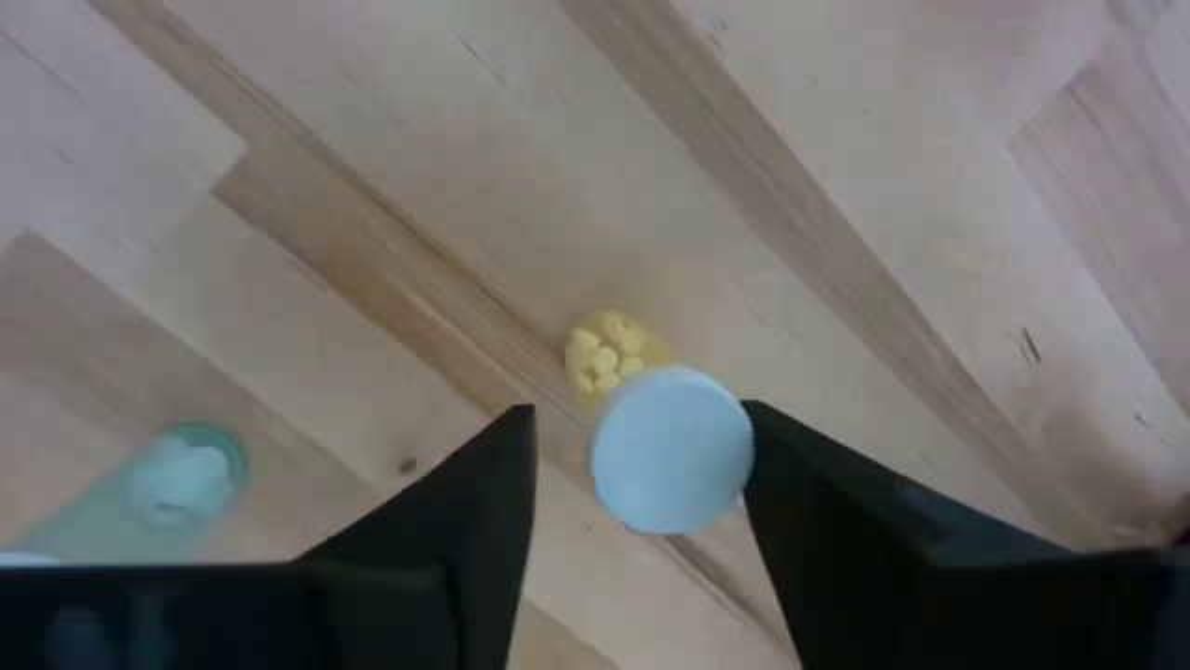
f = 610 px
> At what distance from the camera does the white cap at (672, 445) appear? Roughly is fine. Answer in a sentence.
Seen from the camera, the white cap at (672, 445) lies at a depth of 10 cm.
> How much jaw opening does the white cap at (672, 445) require? Roughly is fine. Answer in a sentence.
The breadth of the white cap at (672, 445) is about 3 cm.
